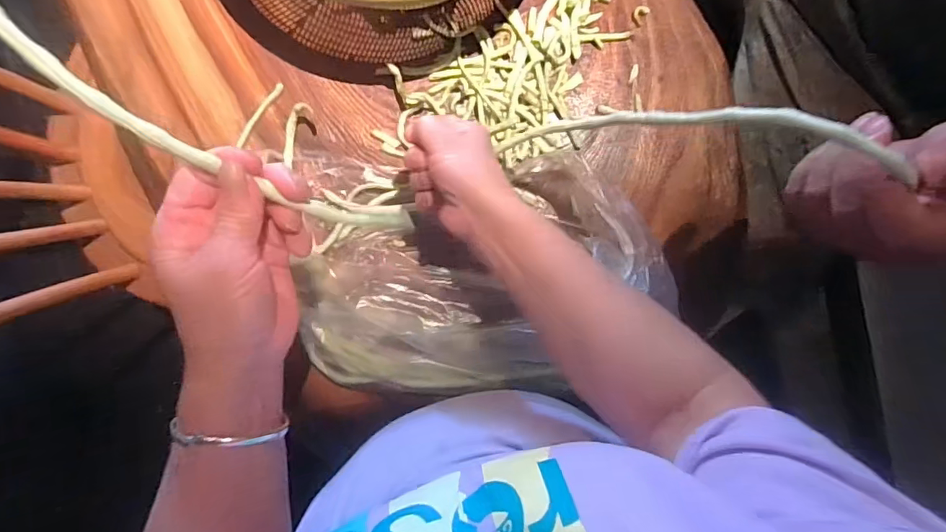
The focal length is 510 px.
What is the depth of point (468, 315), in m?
0.420
